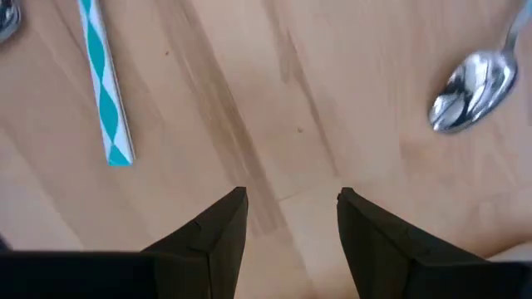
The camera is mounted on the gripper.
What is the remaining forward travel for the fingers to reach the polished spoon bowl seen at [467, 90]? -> Roughly 7.8 cm.
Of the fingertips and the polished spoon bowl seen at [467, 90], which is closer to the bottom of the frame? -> The fingertips.
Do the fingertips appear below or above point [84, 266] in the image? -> Above.
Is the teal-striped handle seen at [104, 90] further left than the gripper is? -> Yes.
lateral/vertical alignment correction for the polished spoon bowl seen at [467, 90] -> Right by 11.8 cm, up by 3.2 cm.
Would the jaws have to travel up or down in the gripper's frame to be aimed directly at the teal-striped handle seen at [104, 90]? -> Up.
